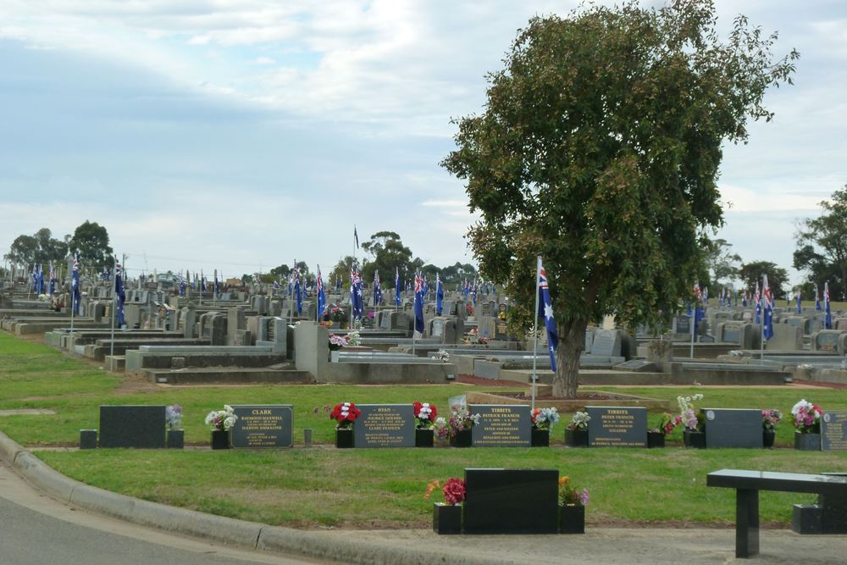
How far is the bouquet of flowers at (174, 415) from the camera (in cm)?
1432.8
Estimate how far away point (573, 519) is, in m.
9.844
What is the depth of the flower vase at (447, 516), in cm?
962.5
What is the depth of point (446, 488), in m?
9.656
